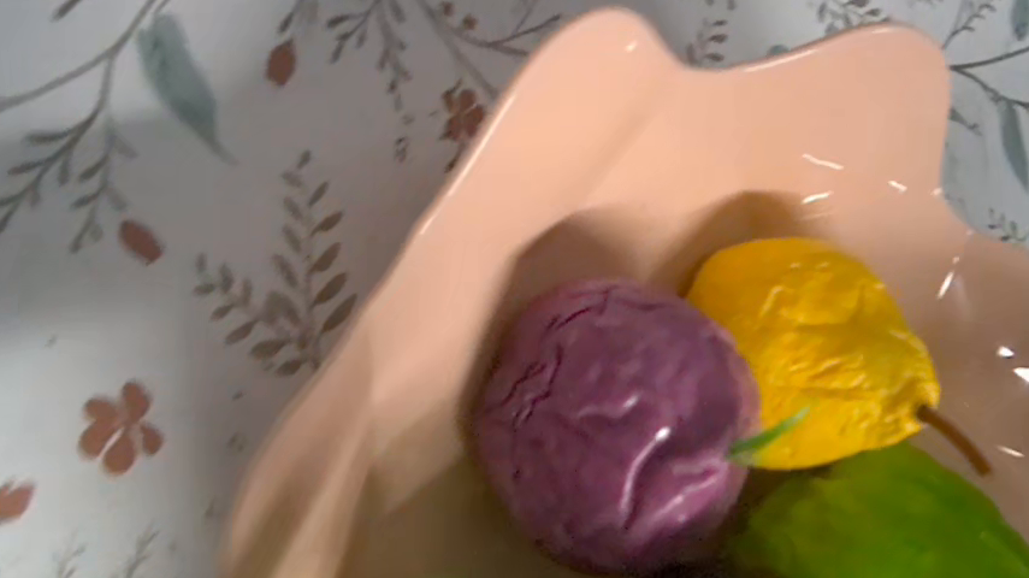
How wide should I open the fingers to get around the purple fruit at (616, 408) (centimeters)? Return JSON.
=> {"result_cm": 5.2}
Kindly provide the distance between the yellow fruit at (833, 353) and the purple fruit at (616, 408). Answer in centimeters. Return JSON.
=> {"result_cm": 5.7}
